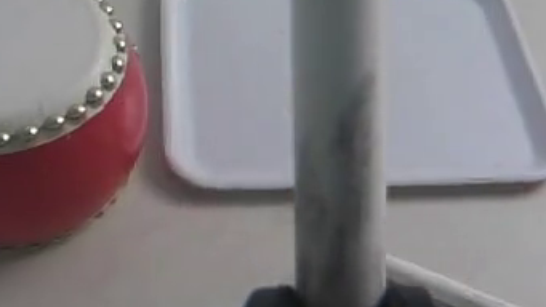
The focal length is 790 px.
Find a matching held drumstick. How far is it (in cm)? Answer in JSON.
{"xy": [338, 107], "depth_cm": 10.4}
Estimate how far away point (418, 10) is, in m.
0.58
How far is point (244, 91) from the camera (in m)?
0.50
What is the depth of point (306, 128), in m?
0.11
